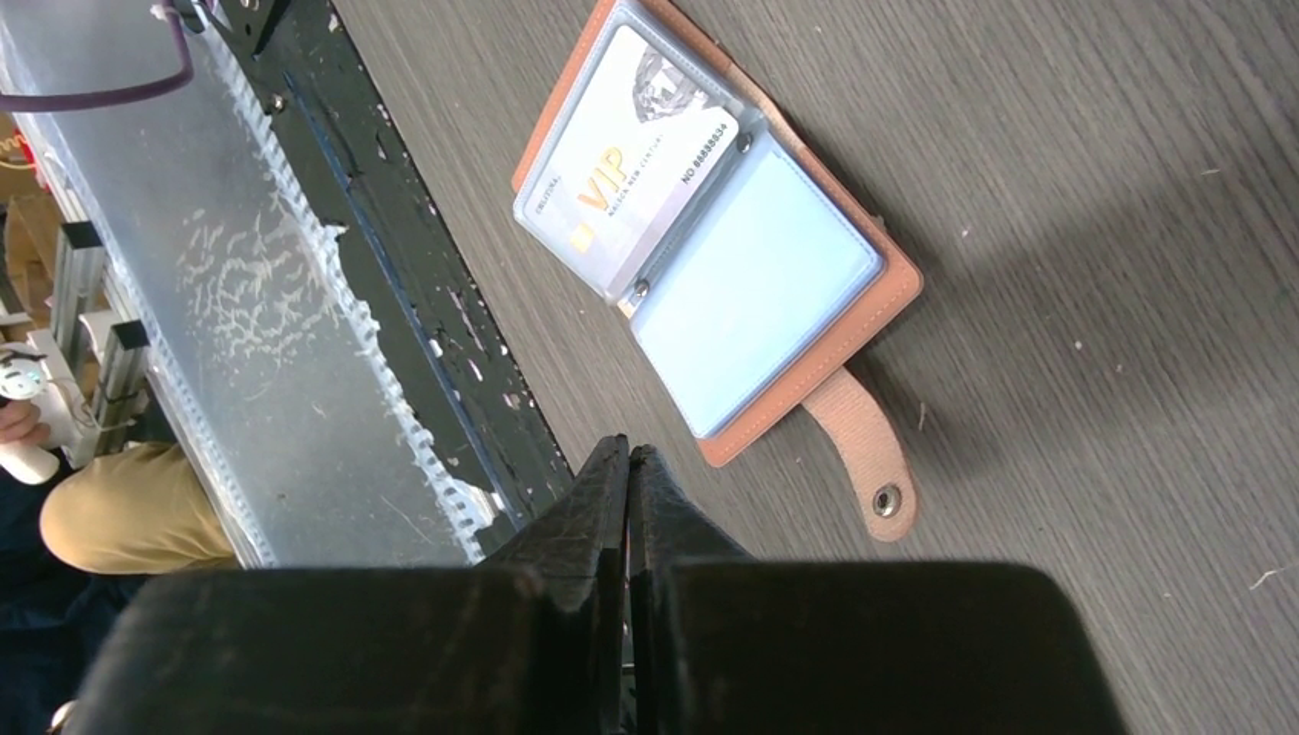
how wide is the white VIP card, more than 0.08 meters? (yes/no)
no
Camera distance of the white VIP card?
0.232 meters, roughly.
